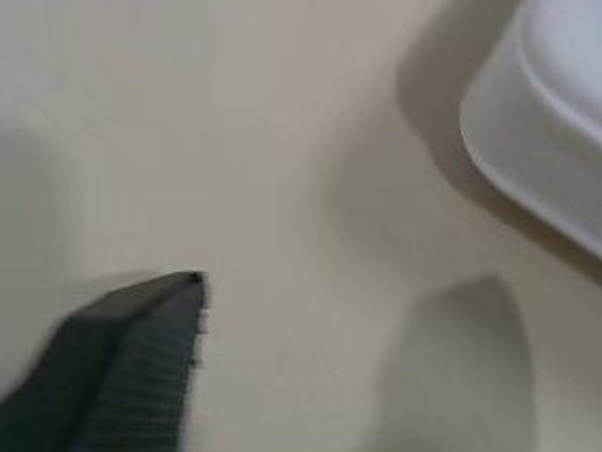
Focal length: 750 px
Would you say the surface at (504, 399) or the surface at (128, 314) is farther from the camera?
the surface at (504, 399)
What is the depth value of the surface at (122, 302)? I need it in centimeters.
~8.4 centimeters
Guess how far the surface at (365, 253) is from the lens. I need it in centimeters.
~12.2 centimeters
